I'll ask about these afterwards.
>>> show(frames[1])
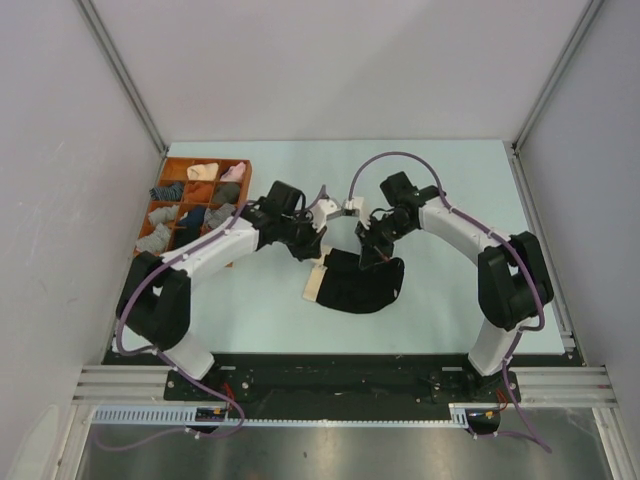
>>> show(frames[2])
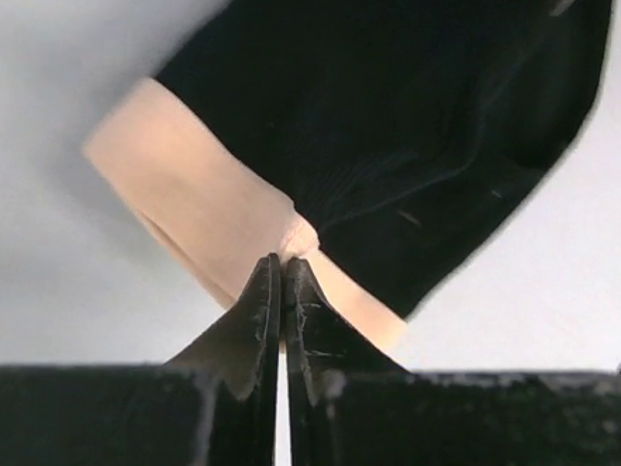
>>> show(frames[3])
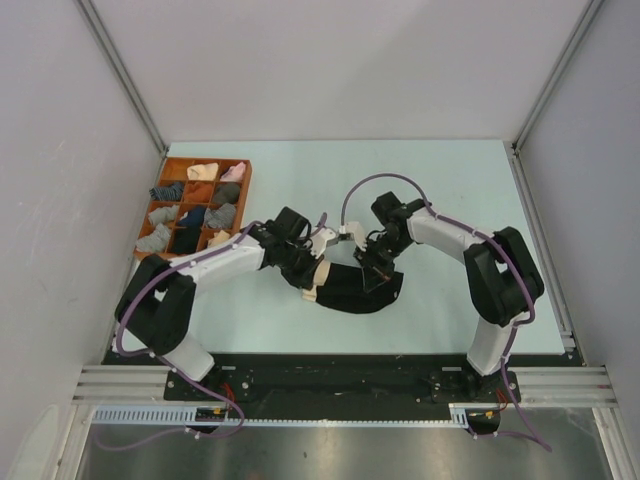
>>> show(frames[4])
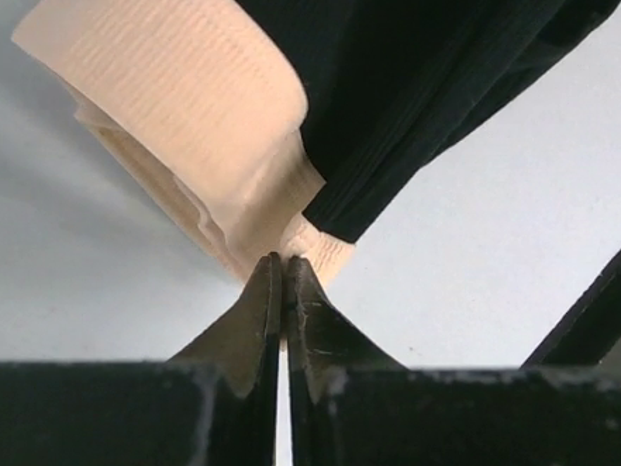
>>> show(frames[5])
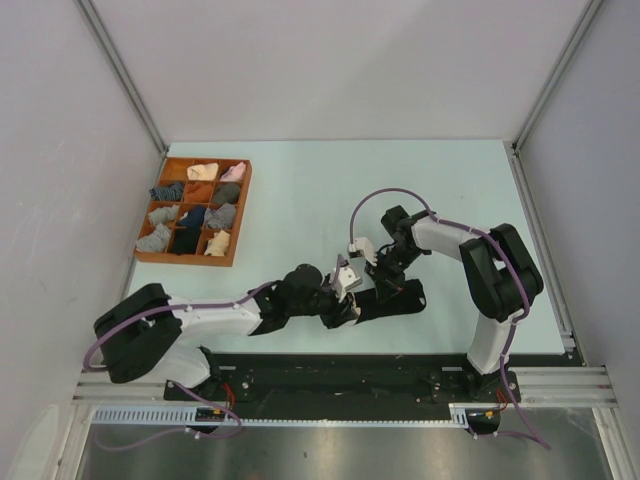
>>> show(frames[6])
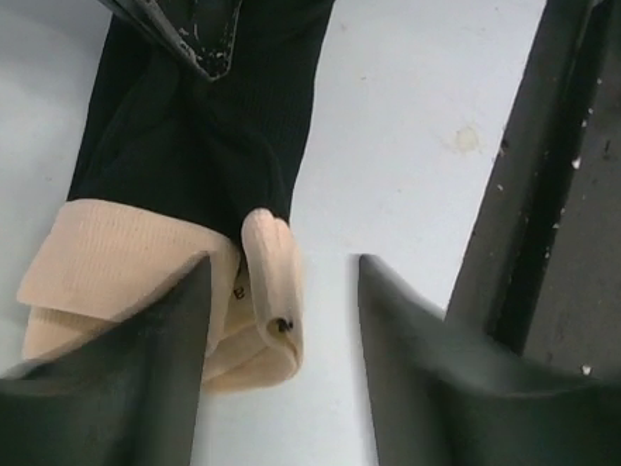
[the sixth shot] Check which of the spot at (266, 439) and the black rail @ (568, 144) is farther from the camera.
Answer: the black rail @ (568, 144)
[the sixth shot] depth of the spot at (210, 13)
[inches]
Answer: approx. 6.8 inches
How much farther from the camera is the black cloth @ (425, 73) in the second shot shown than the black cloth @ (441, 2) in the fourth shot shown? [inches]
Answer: 2.3 inches
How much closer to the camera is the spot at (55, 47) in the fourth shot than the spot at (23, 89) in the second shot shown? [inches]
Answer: 3.6 inches
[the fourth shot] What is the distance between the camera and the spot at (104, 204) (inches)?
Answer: approx. 6.8 inches
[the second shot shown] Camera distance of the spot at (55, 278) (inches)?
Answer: approx. 9.1 inches
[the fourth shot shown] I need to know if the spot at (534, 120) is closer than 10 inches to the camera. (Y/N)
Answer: Y
